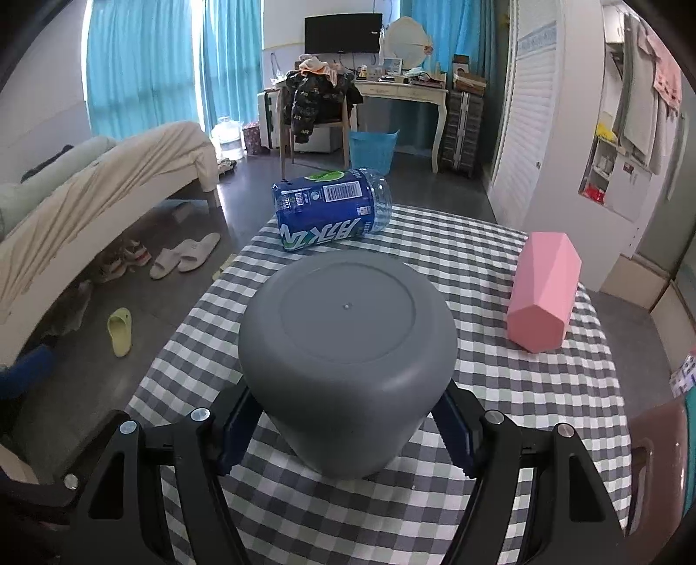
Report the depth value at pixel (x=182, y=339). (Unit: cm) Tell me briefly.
Somewhere near 18.2 centimetres.
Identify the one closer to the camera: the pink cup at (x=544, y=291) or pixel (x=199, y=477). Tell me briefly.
Pixel (x=199, y=477) is the nearer one.
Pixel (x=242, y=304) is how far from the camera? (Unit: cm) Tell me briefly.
I'd estimate 21.1 centimetres.
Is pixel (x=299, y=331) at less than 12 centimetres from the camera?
Yes.
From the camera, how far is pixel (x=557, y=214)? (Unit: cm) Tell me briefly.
Somewhere near 82.8 centimetres.
